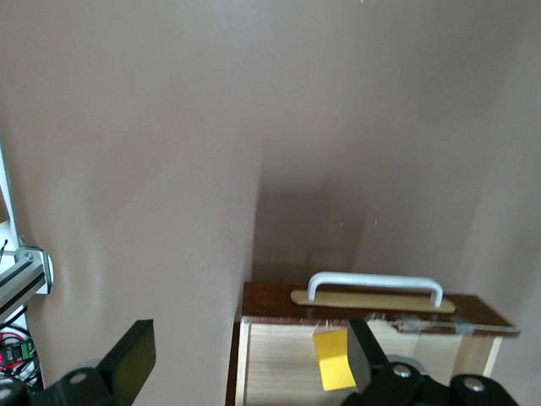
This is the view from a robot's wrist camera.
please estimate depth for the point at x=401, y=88 45.5 cm
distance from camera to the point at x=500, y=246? 54.7 cm
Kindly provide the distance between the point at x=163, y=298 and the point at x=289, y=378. 24.0 cm
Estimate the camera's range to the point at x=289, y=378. 46.4 cm
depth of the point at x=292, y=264 53.7 cm
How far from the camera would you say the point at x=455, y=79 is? 45.4 cm
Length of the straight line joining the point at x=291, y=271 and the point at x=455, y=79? 37.4 cm
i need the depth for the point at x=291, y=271 54.1 cm
